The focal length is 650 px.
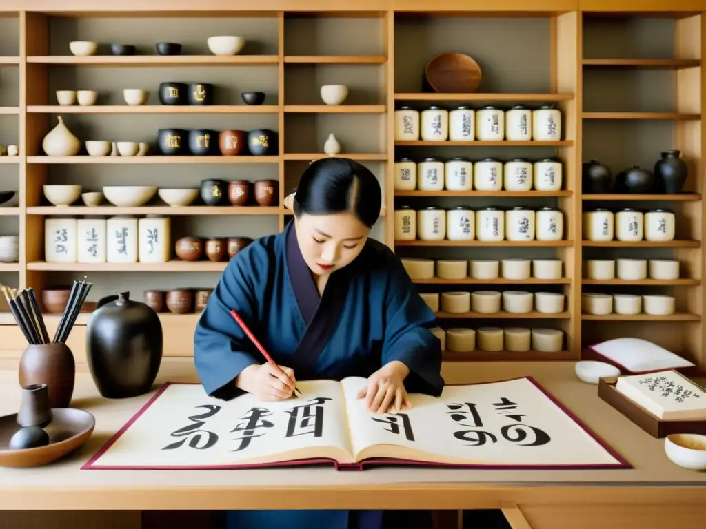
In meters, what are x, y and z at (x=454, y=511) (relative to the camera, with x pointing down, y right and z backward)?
(0.88, 0.36, -2.32)

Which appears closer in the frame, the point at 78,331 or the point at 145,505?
the point at 145,505

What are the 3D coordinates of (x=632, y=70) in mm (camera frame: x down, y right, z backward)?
(-1144, 1648, -3844)

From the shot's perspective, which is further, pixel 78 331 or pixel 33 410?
pixel 78 331

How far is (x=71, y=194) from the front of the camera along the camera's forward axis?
11.9ft

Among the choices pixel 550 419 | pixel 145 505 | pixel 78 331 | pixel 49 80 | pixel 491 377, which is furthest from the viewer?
pixel 49 80

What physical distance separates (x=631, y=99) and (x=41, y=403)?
144 inches

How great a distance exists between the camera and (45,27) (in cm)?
372

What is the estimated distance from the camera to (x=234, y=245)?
361cm

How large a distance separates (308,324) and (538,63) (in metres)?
2.72

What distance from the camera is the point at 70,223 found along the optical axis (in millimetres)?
3666

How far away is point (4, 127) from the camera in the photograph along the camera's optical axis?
3.85 m

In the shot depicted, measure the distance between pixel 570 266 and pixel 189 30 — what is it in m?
2.57

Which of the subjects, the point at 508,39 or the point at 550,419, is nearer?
the point at 550,419

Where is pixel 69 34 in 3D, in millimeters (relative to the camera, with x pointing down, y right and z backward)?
(-1339, -1652, -3797)

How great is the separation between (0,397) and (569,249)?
2922mm

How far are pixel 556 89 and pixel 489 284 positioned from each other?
1204 millimetres

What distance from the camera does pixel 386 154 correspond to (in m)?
3.57

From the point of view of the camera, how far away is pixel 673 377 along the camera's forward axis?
162 centimetres

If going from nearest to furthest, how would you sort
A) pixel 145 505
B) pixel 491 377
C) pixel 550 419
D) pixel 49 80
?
pixel 145 505 → pixel 550 419 → pixel 491 377 → pixel 49 80

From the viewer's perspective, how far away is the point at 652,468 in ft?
4.10

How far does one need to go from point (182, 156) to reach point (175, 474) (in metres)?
2.68

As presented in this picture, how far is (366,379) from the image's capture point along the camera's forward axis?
5.63ft
